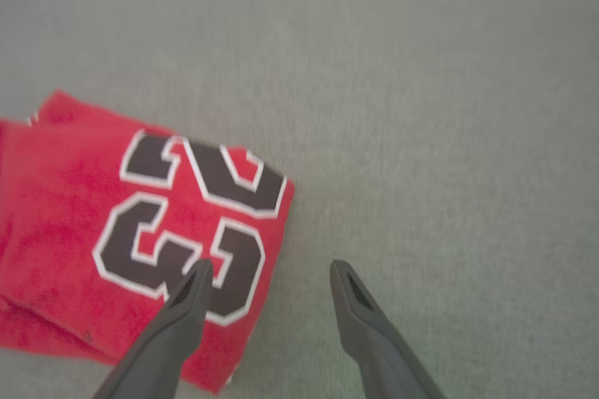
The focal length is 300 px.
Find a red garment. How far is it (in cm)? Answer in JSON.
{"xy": [14, 244], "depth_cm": 13.5}
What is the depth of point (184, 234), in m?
0.13
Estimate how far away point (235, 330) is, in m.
0.12
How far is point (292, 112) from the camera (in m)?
0.21
